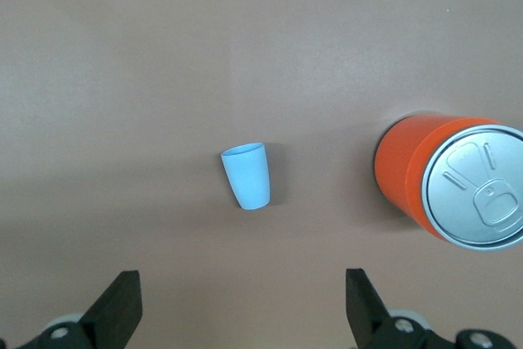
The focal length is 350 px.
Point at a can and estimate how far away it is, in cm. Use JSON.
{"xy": [472, 178], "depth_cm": 43.5}
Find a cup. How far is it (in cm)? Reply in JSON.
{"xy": [245, 164], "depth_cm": 58.7}
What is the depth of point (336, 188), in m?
0.656
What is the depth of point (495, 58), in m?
0.612
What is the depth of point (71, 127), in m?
0.669
